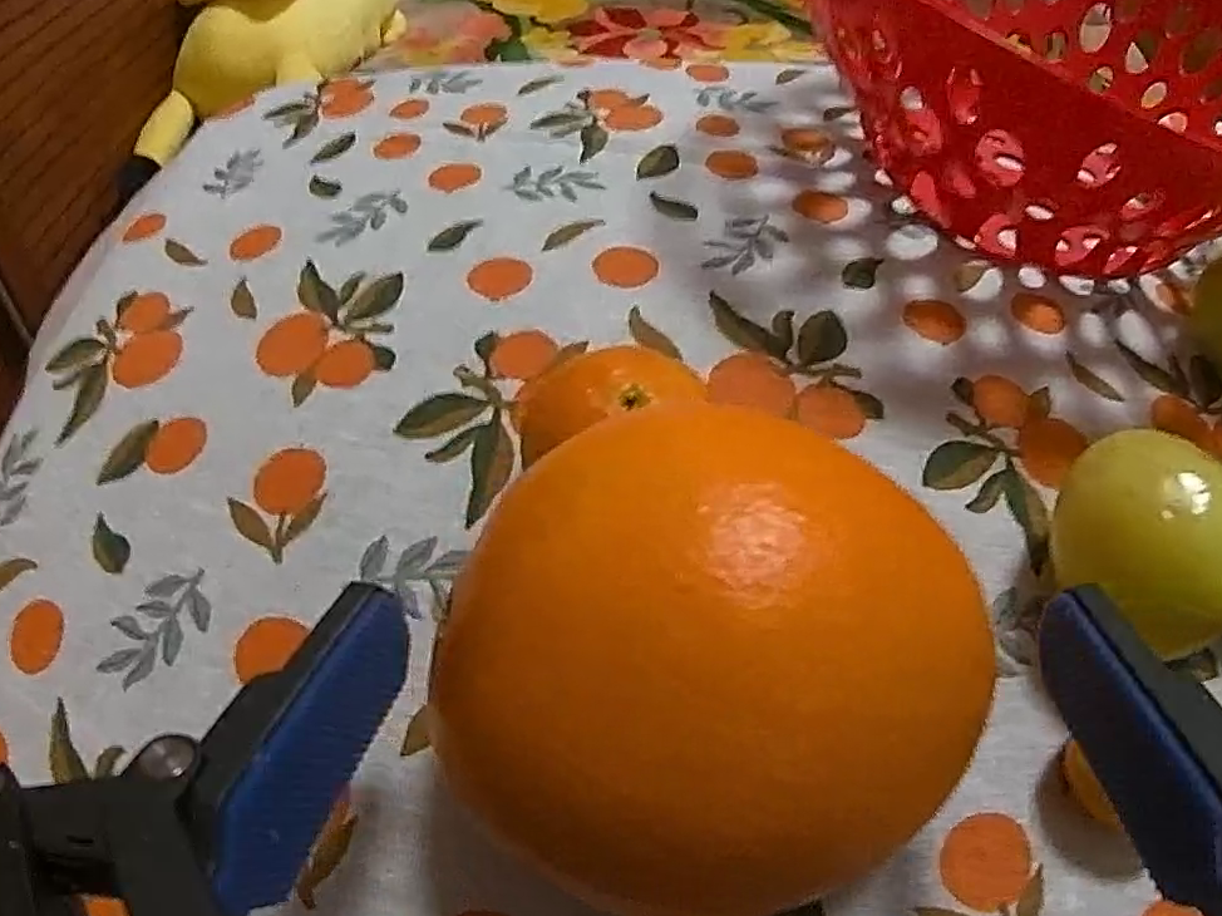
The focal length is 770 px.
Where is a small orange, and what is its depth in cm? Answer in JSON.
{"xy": [601, 392], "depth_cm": 15.6}
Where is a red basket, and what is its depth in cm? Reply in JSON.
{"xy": [1073, 102], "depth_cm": 17.1}
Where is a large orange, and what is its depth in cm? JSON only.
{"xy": [717, 660], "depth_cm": 8.1}
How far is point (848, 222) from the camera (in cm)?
27.5
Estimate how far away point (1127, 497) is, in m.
0.14
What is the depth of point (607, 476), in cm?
9.6
